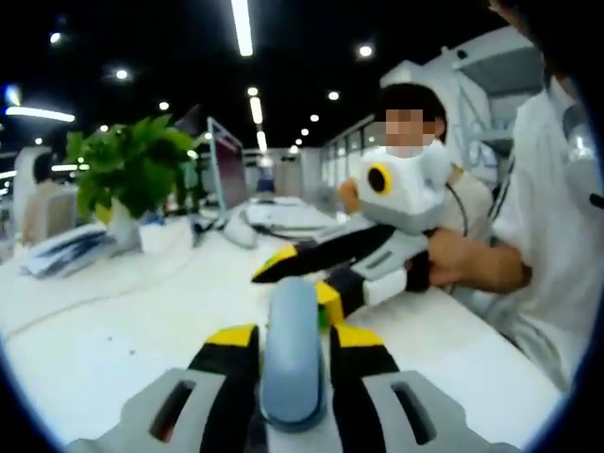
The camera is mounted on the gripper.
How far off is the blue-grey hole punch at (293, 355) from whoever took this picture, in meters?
It's 0.065 meters away.
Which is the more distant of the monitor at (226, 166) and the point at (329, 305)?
The monitor at (226, 166), it's more distant.
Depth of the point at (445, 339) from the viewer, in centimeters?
10.6 centimeters from the camera.
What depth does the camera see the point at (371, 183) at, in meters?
0.170 meters.
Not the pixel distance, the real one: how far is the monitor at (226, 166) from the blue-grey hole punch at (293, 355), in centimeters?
About 50.3 centimeters, straight-line.
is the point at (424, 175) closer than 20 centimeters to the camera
yes
